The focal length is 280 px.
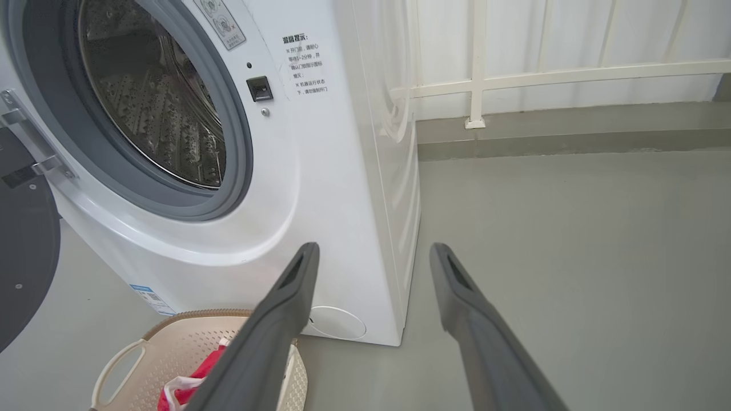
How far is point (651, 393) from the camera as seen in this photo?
366 millimetres

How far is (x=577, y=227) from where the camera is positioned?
0.638m

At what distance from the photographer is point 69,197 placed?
439 mm

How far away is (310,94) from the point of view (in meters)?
0.244

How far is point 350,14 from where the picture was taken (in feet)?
0.749

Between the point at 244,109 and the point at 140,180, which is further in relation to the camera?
the point at 140,180

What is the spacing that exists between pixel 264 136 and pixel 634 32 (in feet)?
3.856

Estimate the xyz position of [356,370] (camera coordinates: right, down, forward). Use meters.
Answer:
(-0.012, 0.281, 0.479)

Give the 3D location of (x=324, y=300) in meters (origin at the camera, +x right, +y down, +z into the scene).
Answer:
(-0.061, 0.146, 0.435)

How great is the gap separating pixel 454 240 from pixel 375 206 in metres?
0.432

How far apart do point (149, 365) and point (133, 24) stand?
22.81 inches

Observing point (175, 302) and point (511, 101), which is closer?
point (175, 302)

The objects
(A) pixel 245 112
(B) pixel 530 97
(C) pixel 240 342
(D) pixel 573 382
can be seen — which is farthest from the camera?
(B) pixel 530 97

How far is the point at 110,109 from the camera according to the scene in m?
0.435

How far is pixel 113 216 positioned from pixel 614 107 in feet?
4.680

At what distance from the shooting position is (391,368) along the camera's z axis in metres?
0.469

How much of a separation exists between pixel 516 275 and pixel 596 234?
0.222m

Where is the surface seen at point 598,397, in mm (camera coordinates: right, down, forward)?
(328, 268, 379)

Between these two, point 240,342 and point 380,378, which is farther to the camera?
point 380,378

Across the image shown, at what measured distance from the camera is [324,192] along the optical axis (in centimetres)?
30.6

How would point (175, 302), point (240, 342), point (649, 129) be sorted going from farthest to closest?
point (649, 129) → point (175, 302) → point (240, 342)

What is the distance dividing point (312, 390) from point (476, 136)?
88.8 centimetres

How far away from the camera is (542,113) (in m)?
1.030
